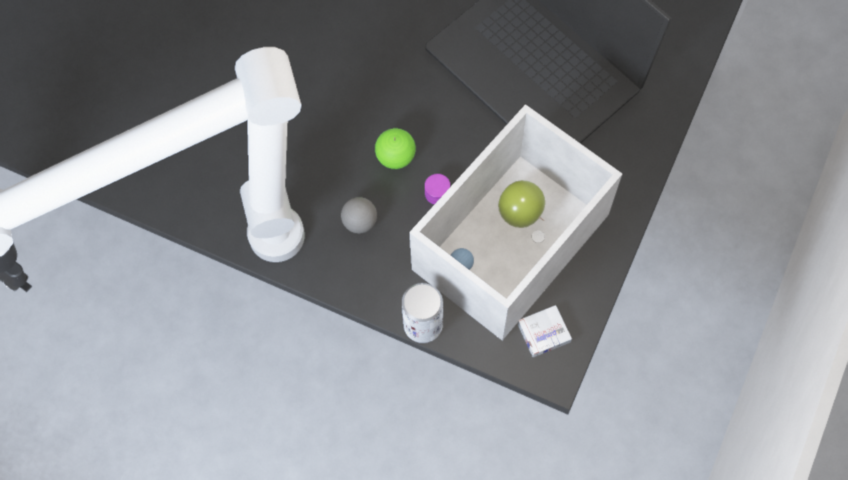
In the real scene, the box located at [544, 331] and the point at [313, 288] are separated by 0.4 metres, point to point.
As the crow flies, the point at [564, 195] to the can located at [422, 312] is 0.4 metres.
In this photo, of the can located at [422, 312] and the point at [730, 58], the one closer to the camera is the can located at [422, 312].
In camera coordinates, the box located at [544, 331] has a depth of 2.0 metres.
